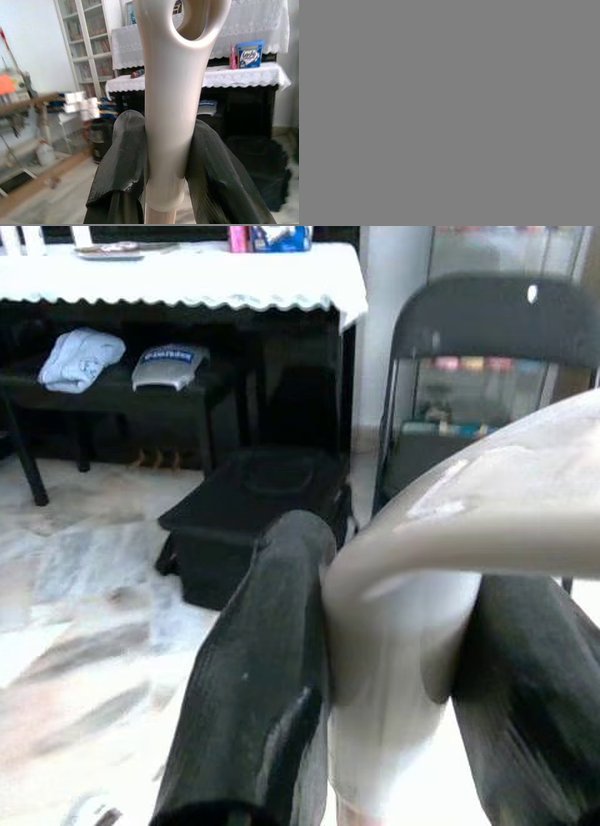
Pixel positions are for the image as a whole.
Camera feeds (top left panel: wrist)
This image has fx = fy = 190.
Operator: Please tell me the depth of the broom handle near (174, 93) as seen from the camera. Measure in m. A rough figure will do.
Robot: 0.07 m
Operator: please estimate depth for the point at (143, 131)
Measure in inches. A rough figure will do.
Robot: 3 in
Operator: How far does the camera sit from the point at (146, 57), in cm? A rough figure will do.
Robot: 7 cm
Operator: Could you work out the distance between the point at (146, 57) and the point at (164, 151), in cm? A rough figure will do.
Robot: 4 cm
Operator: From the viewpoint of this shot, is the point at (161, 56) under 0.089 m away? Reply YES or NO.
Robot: YES
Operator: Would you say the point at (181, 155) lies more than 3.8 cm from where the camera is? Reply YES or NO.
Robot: YES
